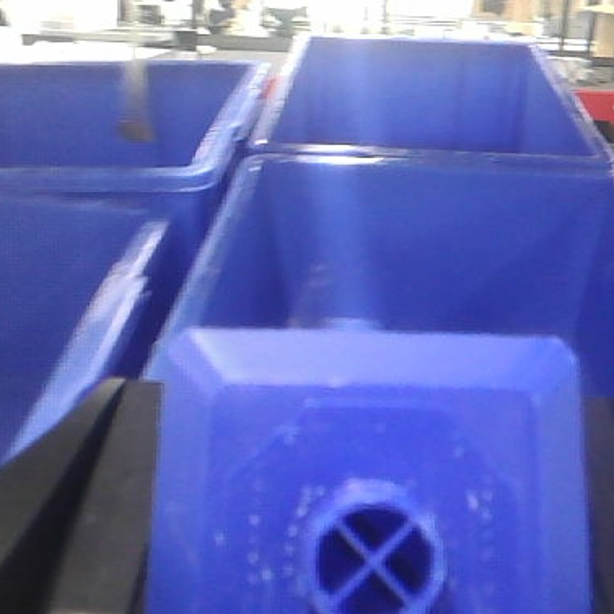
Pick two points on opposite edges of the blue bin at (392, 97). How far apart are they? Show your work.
True span ≈ 33.4 cm
Edges: (274, 93), (577, 104)
Span in the image = √((577 - 274)² + (104 - 93)²) = 303 px
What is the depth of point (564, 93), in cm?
92.2
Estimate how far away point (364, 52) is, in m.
1.127
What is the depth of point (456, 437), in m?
0.079
